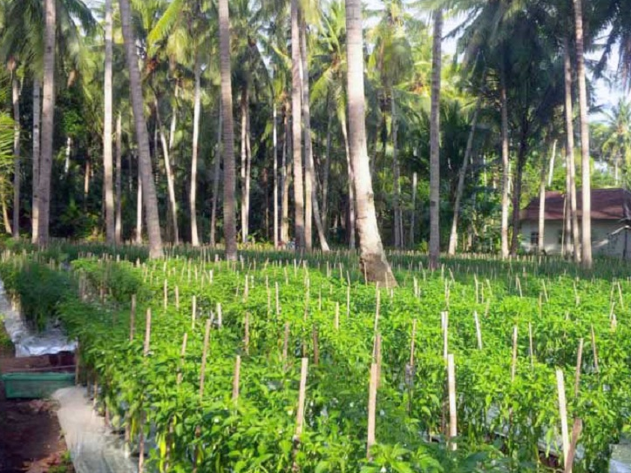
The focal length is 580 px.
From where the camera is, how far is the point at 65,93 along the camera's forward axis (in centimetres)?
3443

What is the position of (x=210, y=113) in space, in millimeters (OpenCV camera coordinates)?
(-7142, -8358, 39329)

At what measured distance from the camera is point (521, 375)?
4784 millimetres

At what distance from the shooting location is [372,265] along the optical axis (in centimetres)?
1083

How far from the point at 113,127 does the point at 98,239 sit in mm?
7181

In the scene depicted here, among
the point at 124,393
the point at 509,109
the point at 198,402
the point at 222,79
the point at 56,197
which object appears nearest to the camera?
the point at 198,402

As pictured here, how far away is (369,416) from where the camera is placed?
10.2 ft

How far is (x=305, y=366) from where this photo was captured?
11.9 feet

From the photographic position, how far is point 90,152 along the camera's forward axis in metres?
38.7

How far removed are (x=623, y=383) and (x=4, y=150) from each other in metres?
5.20

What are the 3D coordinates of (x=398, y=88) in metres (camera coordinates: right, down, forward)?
(4.53, -8.06, 31.35)

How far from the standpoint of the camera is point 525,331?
22.2ft

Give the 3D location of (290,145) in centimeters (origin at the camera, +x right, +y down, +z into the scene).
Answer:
(-149, -546, 3478)

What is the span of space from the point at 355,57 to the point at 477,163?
23.6 meters

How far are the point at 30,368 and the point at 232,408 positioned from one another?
20.8ft

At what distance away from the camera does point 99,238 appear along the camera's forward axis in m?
35.9

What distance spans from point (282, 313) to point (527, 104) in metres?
23.2

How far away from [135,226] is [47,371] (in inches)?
1277

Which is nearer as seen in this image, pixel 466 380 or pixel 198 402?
pixel 198 402

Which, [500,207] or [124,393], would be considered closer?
[124,393]

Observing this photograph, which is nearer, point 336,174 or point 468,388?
point 468,388

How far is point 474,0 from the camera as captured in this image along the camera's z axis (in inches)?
706

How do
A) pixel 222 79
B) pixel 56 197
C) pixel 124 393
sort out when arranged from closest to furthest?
1. pixel 124 393
2. pixel 222 79
3. pixel 56 197
